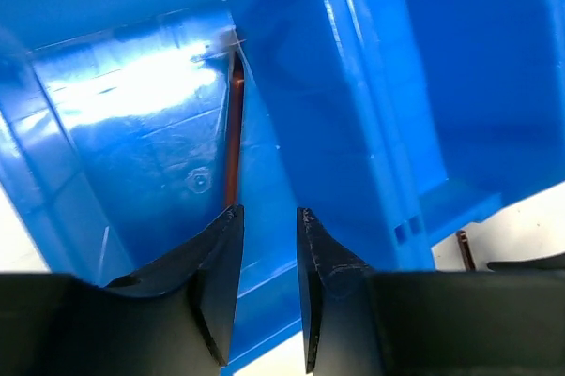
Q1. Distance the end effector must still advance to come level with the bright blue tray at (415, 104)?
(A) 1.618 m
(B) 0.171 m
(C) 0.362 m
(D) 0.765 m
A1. B

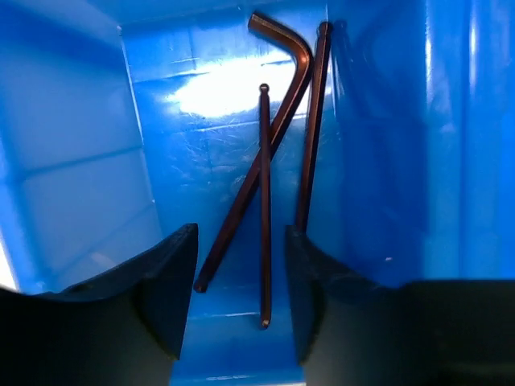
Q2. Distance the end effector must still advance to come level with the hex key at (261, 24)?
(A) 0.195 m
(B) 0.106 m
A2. B

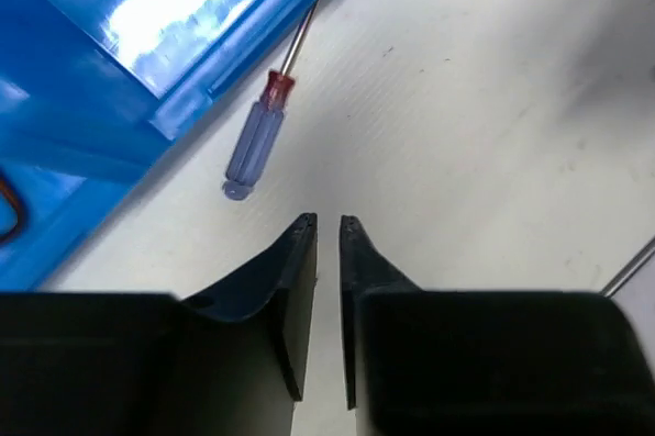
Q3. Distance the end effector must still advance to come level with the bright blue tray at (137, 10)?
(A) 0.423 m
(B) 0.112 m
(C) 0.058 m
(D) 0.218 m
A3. B

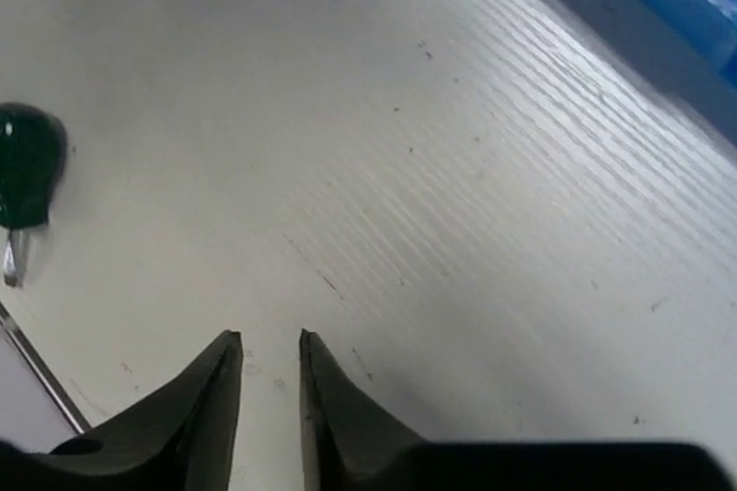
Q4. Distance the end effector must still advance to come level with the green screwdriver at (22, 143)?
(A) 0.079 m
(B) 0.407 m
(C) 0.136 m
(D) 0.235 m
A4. C

